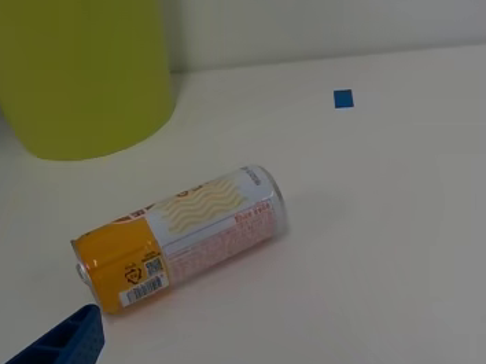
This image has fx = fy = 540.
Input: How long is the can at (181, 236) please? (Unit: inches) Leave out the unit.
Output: 5.2
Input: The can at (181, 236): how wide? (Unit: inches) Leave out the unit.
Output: 2.1
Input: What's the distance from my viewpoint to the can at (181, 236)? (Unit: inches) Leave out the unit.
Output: 13.1
